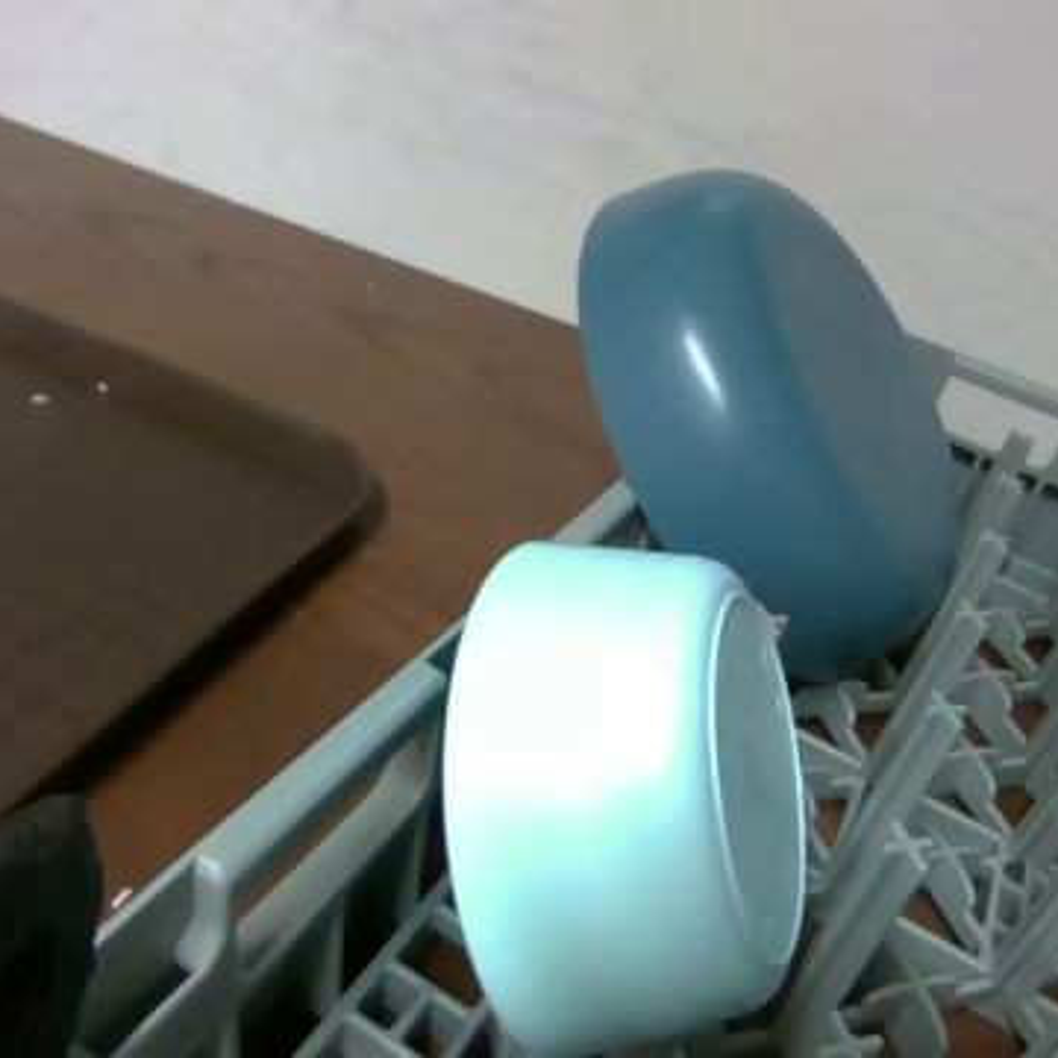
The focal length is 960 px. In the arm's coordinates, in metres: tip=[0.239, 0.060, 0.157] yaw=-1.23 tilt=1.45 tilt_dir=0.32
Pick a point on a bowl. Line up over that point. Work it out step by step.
Bowl: pixel (618, 794)
Spot straight below the gripper: below the picture
Gap right in the picture ≈ 0.014 m
Gap up in the picture ≈ 0.057 m
Picture right, in the arm's axes = (cos(yaw), sin(yaw)) = (cos(-1.23), sin(-1.23)) = (0.334, -0.942)
Picture up, in the arm's axes = (-sin(yaw), cos(yaw)) = (0.942, 0.334)
Move = gap right * picture right + gap up * picture up = 0.014 * (0.334, -0.942) + 0.057 * (0.942, 0.334) = (0.058, 0.006) m
Goal = tip + move = (0.239, 0.060) + (0.058, 0.006) = (0.297, 0.066) m
Length of the move = sqrt(0.058^2 + 0.006^2) = 0.058 m
Lined up already (within 0.02 m)? 0.058 >= 0.02, so no
